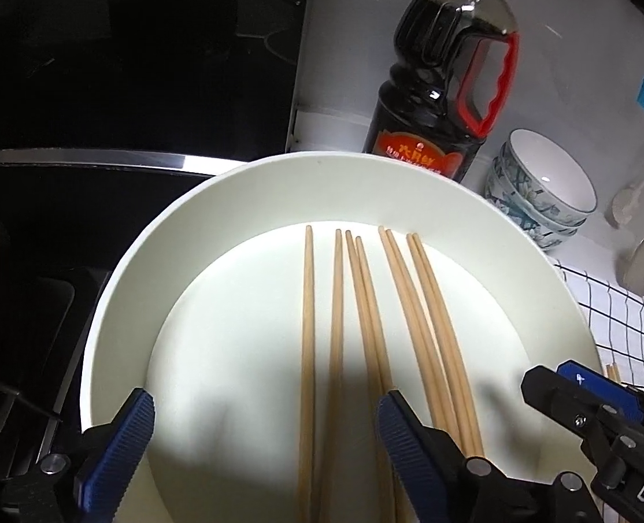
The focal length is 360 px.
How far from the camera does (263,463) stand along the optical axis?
0.154 metres

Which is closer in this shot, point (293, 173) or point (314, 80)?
point (293, 173)

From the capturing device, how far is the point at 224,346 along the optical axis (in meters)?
0.188

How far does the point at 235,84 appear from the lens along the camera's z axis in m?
0.258

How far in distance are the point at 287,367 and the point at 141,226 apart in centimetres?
17.1

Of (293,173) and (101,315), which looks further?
(293,173)

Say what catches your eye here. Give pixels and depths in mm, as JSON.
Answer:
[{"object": "large white plate", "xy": [127, 307], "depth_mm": 146}]

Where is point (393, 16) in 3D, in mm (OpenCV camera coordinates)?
(77, -233, 274)

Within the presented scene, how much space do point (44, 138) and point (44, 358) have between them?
26.5 cm

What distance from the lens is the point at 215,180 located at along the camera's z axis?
18.8cm

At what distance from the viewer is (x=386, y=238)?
262 millimetres

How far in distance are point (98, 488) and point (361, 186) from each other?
230 millimetres

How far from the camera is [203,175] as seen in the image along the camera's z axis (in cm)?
31.0

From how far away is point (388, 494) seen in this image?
6.09 inches

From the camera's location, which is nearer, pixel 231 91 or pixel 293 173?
pixel 293 173

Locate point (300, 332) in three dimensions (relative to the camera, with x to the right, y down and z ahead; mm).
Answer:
(-12, 41, 204)

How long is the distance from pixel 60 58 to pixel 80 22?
1.81 inches

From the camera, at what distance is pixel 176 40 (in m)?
0.225
